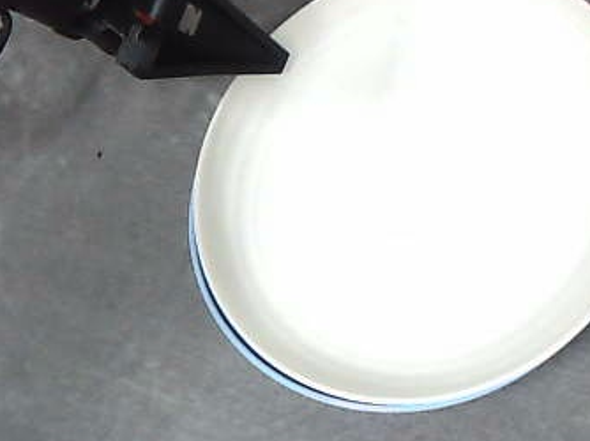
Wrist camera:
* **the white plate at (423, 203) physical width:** 0.21 meters
